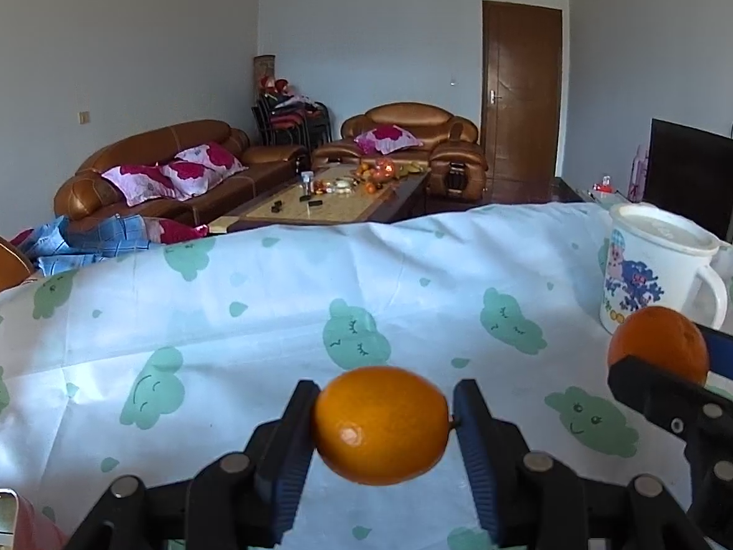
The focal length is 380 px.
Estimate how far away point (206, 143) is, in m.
2.72
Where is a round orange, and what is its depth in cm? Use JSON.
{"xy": [382, 419], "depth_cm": 9.4}
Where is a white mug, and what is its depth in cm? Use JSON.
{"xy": [658, 251], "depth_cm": 21.4}
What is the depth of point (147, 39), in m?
2.14
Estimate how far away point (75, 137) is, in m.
1.78
